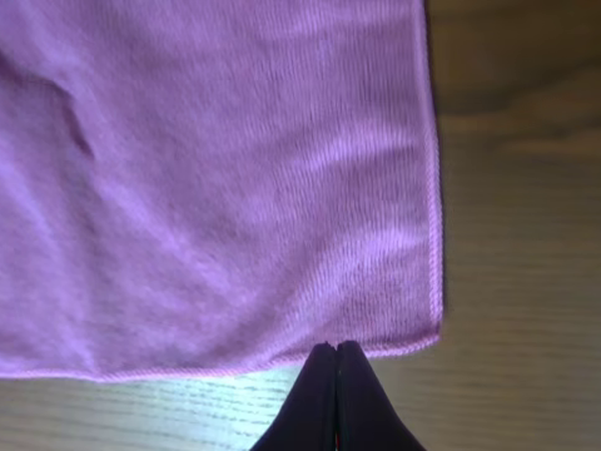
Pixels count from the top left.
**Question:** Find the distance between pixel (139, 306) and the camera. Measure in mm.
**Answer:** around 199 millimetres

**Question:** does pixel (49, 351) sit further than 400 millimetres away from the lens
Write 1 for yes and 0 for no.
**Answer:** 0

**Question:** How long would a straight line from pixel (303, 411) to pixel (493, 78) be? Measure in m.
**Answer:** around 0.153 metres

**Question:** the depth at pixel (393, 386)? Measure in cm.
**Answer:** around 19.0 centimetres

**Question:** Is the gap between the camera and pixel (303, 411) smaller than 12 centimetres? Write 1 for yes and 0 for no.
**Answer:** 1

